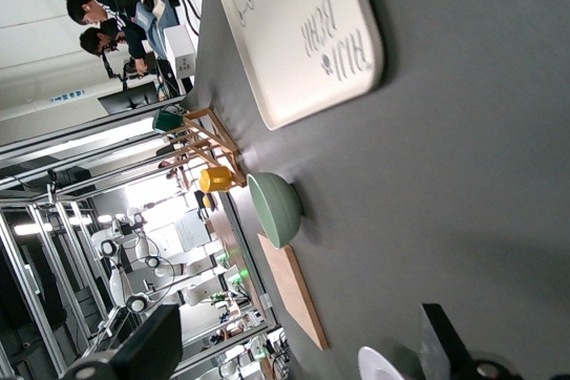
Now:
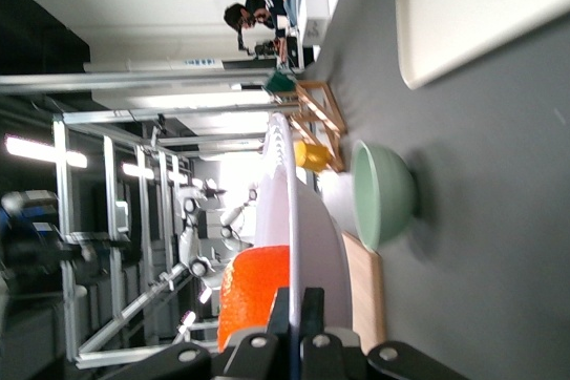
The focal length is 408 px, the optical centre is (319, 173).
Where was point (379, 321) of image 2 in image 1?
[305, 295]
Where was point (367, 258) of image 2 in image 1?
[283, 250]
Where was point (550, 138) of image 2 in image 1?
[347, 166]
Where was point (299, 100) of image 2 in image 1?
[190, 132]
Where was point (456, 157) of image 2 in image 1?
[311, 176]
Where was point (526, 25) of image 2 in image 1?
[318, 105]
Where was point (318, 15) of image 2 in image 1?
[184, 53]
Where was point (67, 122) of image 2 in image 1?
out of view
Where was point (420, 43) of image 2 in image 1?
[269, 98]
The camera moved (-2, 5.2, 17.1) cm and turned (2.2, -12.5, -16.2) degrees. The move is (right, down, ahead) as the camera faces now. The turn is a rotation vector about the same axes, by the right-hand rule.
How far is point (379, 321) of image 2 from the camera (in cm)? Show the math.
Match in image 1: (305, 295)
Lens distortion: small
With the camera's turn undone = (305, 295) rotated by (-2.2, 12.5, 16.2) degrees = (357, 317)
Disparity in x = 357 - 379 = -22 px
Pixels from centre = 357 - 319 = 38 px
Depth = (focal length · move right - pixels from centre · move ahead) / disparity = (408 · (-2) - 38 · 17.1) / (-22) = (-816 - 649.8) / (-22) = -1465.8 / (-22) = 66.6 cm
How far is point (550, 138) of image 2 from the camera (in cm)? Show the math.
Match in image 1: (347, 166)
Lens distortion: small
With the camera's turn undone = (347, 166) rotated by (-2.2, 12.5, 16.2) degrees = (437, 203)
Disparity in x = 437 - 550 = -113 px
Pixels from centre = 437 - 319 = 118 px
Depth = (focal length · move right - pixels from centre · move ahead) / disparity = (408 · (-2) - 118 · 17.1) / (-113) = (-816 - 2017.8) / (-113) = -2833.8 / (-113) = 25.1 cm
